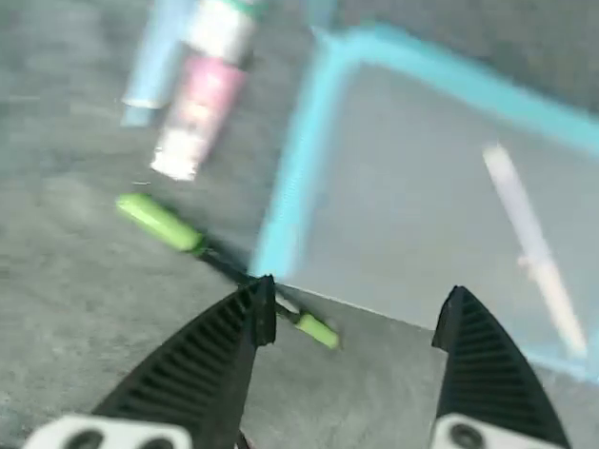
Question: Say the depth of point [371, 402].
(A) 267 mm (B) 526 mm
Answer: (A) 267 mm

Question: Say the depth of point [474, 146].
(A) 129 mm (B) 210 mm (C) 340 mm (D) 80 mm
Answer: (B) 210 mm

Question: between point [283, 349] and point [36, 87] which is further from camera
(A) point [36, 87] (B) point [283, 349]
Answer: (B) point [283, 349]

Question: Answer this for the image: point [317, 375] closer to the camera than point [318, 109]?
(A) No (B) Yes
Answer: (A) No

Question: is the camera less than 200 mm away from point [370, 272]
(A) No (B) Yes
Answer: (A) No

